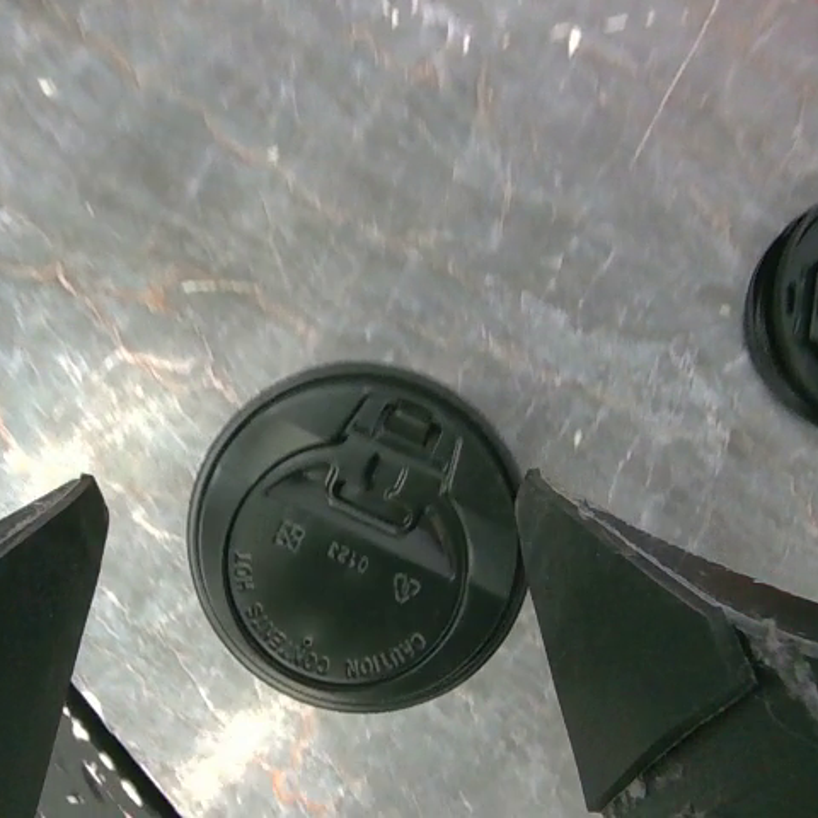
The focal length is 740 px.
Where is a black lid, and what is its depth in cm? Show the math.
Position in the image: (353, 503)
Edges: (344, 364), (365, 710)
Apparent span = √((365 − 344)² + (710 − 364)²) = 347 px
Real span ≈ 8.9 cm
Depth = focal length × real span / apparent span = 740 × 8.9 / 347 = 19.0 cm
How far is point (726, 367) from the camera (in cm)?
28.3
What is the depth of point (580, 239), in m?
0.291
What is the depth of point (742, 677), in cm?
7.2
